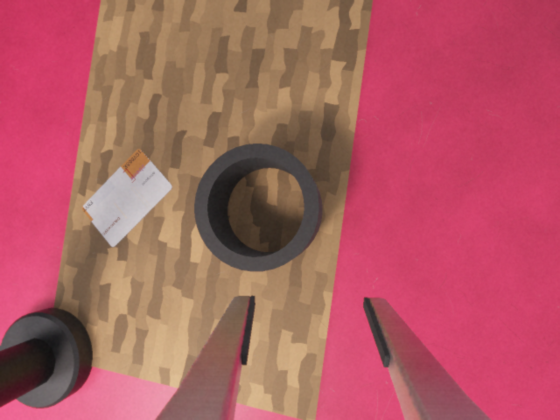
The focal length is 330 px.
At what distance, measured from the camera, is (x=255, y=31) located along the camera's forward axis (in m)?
0.311

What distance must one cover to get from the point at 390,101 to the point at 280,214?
13.7 cm

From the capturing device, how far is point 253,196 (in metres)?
0.305

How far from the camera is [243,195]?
30.6 centimetres

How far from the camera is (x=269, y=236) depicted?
0.300 m

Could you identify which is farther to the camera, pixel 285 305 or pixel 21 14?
pixel 21 14

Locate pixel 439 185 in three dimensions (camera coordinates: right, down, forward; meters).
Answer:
(0.133, -0.020, 0.278)

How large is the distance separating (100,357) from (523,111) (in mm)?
436

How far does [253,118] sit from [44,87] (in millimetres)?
233

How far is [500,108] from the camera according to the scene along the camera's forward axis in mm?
272

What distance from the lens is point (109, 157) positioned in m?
0.333

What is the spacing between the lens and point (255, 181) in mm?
305

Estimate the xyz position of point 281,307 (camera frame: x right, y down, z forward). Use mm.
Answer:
(1, 86, 296)

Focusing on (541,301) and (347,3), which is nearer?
(541,301)

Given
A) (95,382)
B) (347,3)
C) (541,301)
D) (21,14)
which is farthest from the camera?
(21,14)

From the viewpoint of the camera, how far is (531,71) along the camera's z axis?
269 mm

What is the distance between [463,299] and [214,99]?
279 millimetres
